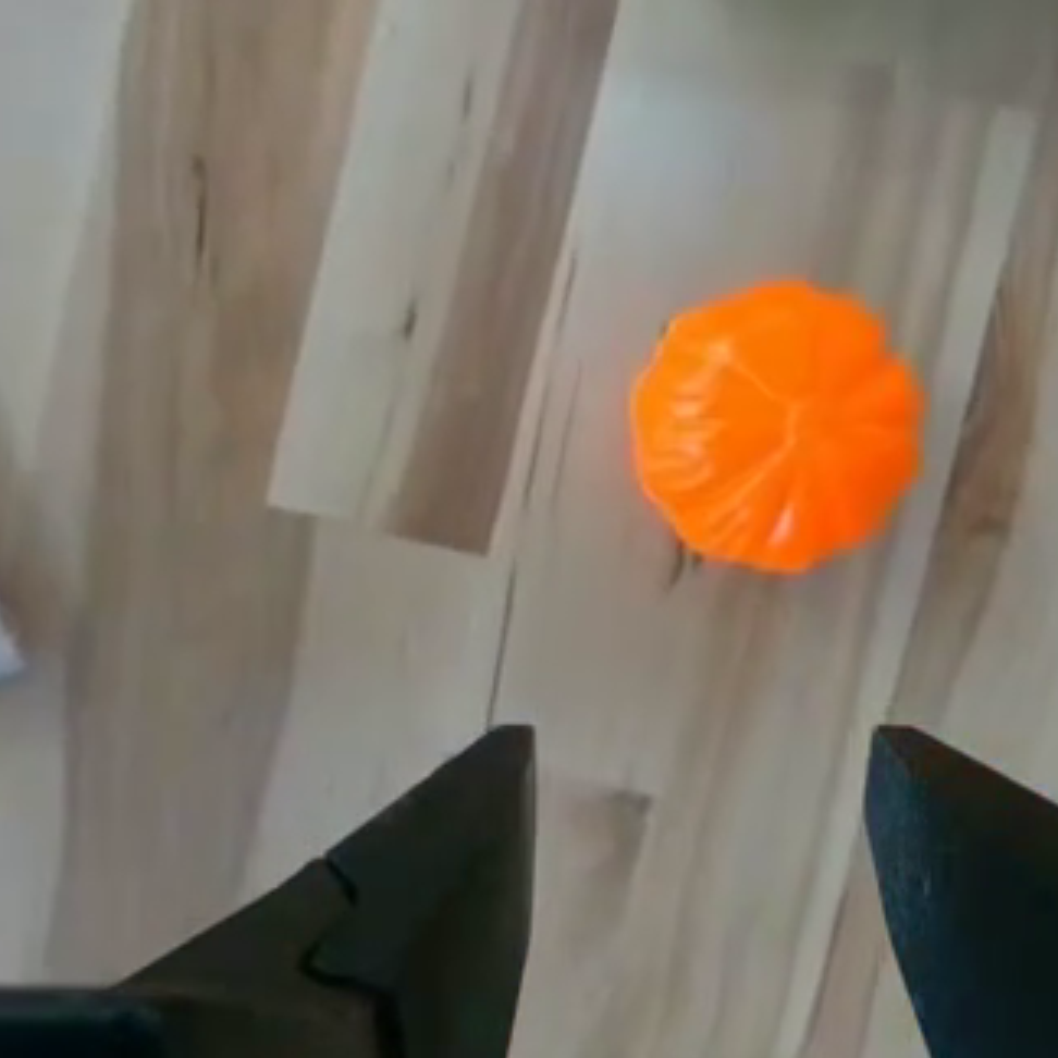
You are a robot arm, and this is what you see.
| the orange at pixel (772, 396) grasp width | 50 millimetres. |
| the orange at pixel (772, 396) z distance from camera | 181 millimetres. |
